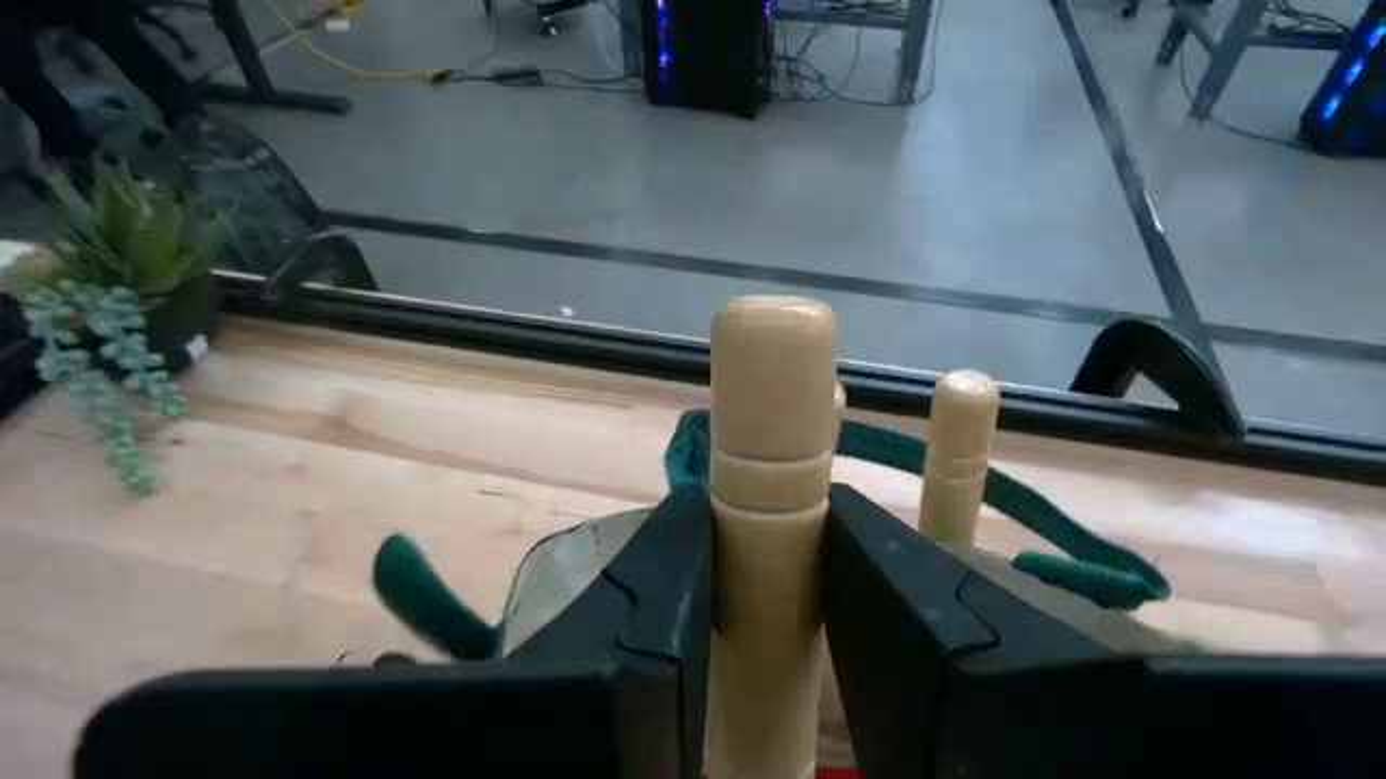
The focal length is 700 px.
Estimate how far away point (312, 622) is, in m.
0.33
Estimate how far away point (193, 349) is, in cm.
45.1
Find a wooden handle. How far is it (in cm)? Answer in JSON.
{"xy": [969, 392], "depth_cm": 19.2}
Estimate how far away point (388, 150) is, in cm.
250.3
